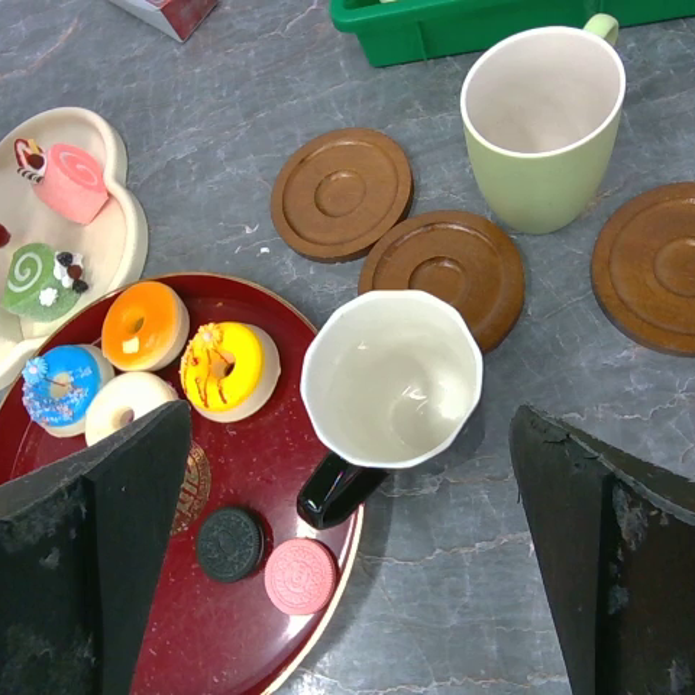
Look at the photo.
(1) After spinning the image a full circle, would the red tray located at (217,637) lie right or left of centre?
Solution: left
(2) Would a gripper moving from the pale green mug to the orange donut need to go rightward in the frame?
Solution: no
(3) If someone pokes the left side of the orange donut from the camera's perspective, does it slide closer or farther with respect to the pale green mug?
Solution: closer
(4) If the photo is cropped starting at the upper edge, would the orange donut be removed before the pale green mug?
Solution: no
